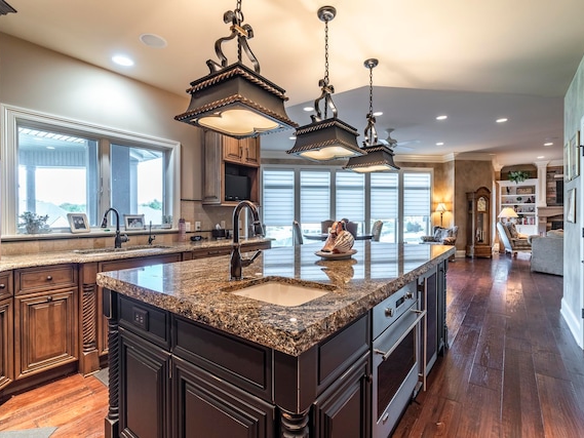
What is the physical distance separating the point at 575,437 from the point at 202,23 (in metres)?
3.69

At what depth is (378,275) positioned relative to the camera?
160 cm

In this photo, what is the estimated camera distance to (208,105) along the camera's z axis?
1.61 metres

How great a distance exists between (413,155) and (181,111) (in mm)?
6674

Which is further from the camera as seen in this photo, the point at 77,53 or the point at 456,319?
the point at 456,319

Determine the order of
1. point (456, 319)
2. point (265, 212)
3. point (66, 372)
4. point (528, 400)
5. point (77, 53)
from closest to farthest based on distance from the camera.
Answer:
1. point (528, 400)
2. point (66, 372)
3. point (77, 53)
4. point (456, 319)
5. point (265, 212)

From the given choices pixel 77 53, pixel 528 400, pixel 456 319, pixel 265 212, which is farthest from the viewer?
pixel 265 212

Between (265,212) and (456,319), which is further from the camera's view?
(265,212)

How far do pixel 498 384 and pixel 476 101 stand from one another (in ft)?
12.2

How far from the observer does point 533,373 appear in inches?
93.8

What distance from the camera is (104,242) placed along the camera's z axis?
126 inches

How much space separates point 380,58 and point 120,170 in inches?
117

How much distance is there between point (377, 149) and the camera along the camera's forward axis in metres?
3.06

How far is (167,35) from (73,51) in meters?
1.01

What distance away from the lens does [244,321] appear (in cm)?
96

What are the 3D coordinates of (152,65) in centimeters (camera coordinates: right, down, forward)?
(-139, -154, 314)

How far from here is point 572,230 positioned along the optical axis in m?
3.30

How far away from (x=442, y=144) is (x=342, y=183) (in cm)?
261

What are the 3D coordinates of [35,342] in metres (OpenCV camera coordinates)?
(-1.88, 0.90, 2.33)

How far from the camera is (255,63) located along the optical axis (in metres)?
1.78

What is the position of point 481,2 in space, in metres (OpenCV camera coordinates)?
(1.33, -1.52, 2.13)

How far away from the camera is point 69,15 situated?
95.3 inches

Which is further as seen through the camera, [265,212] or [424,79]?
[265,212]
